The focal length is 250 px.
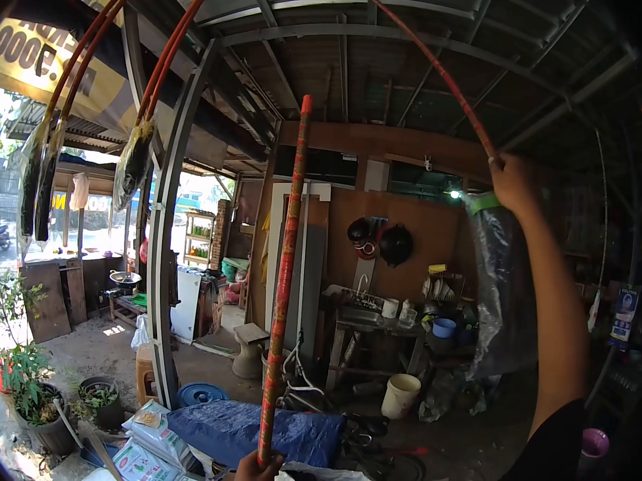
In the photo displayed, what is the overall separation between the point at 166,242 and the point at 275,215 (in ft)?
5.038

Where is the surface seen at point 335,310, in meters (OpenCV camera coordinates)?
(0.154, 0.713, 2.456)

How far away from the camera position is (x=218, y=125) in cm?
159.4

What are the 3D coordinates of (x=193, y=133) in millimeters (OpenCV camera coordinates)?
(-858, -734, 1413)

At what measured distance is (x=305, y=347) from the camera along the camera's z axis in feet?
7.490

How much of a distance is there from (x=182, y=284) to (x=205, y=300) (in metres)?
0.356

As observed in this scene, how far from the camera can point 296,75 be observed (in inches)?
67.74

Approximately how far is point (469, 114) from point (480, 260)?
278mm

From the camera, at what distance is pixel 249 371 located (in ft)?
6.803

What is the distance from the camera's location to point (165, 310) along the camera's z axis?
41.76 inches

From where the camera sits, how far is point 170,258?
111.9 cm

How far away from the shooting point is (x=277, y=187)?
2586mm

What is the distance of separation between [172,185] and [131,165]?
28.57 inches

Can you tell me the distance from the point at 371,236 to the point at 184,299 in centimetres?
238.1

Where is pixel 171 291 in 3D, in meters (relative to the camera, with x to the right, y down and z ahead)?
(-0.803, 0.277, 1.141)

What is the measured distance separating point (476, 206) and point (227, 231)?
561.2 centimetres

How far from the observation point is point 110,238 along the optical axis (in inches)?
115.19

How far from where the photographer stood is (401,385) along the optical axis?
1.785 meters
